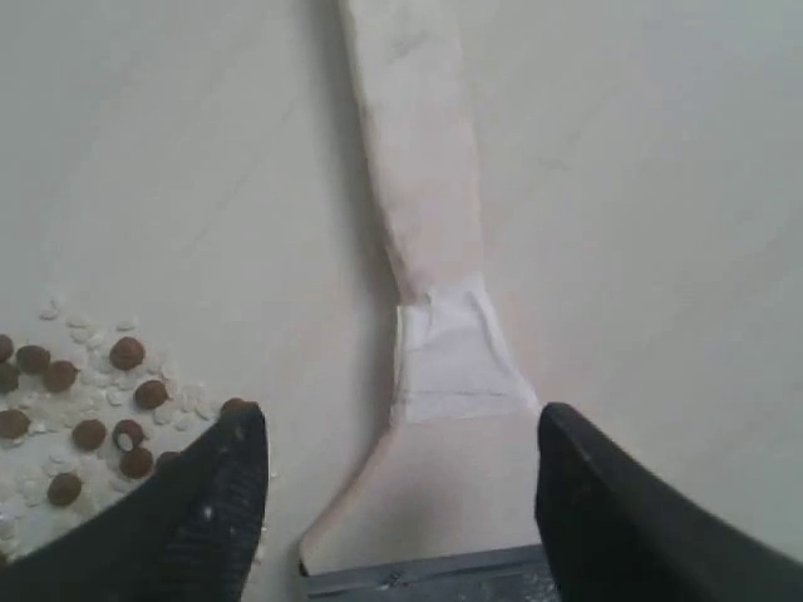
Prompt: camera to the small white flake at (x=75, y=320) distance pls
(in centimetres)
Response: Approximately 16.6 cm.

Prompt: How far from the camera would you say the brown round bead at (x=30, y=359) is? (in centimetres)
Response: I'd say 16.4 cm.

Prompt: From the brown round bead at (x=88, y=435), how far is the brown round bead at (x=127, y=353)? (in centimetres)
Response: It comes to 2.5 cm.

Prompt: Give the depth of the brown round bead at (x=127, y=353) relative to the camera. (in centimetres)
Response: 16.5 cm.

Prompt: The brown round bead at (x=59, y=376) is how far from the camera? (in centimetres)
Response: Looks like 16.6 cm.

